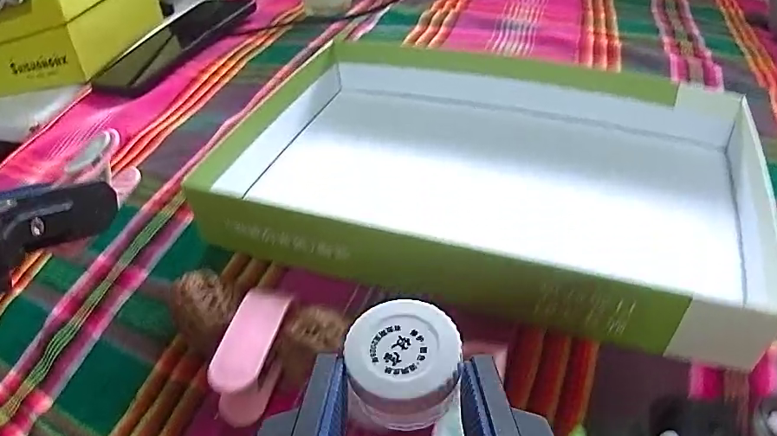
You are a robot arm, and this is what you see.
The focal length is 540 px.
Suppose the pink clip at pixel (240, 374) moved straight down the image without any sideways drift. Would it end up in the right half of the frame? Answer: no
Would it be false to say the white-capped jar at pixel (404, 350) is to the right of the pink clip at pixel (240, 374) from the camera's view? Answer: no
